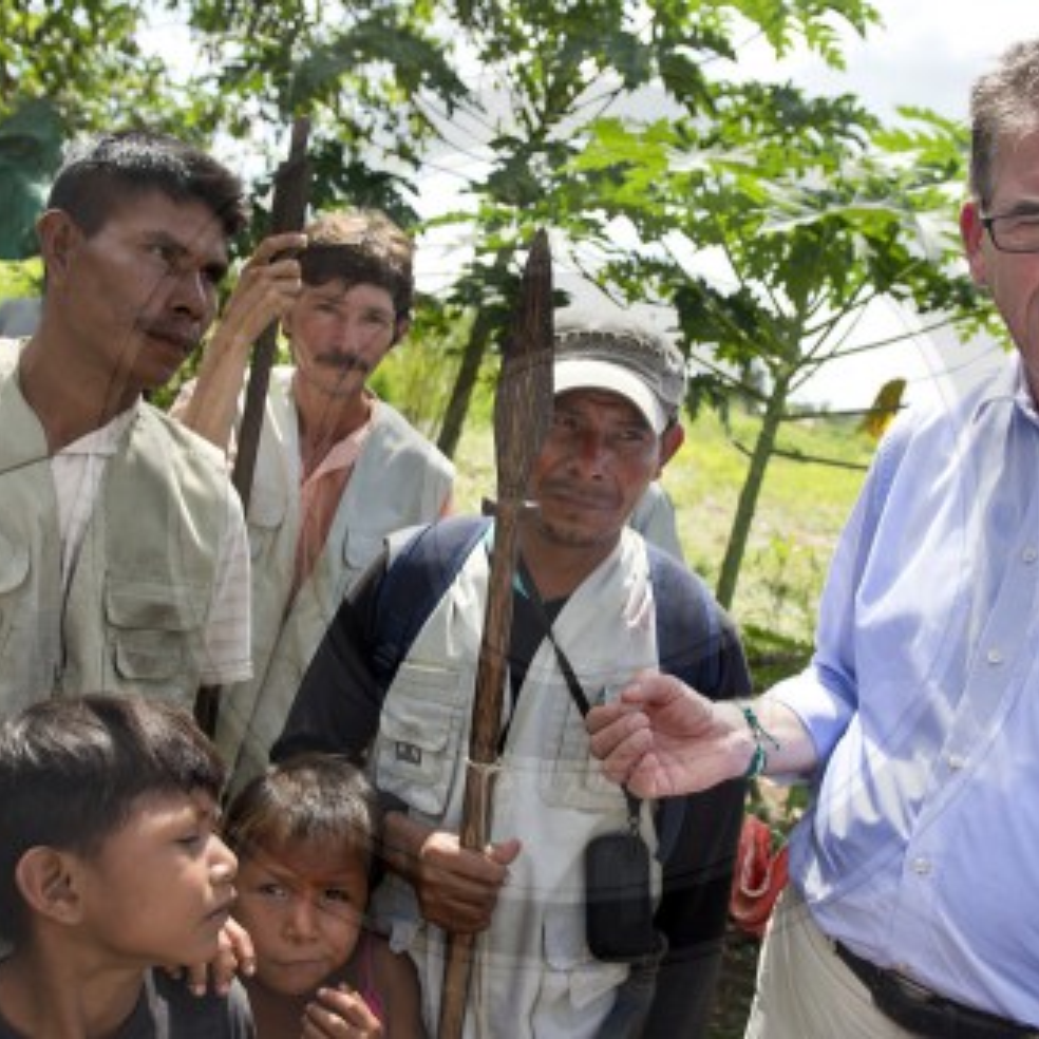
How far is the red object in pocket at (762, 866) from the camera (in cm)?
191.4
